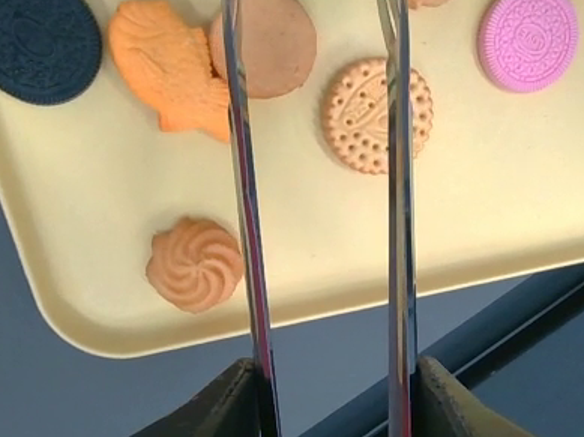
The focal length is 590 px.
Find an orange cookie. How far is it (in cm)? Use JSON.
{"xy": [162, 59], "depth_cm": 21.9}
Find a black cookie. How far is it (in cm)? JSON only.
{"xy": [32, 32], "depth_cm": 21.3}
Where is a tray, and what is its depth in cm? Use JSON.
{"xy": [562, 174], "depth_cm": 28.4}
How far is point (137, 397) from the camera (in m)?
0.29
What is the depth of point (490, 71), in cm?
25.6
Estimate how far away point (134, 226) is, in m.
0.26
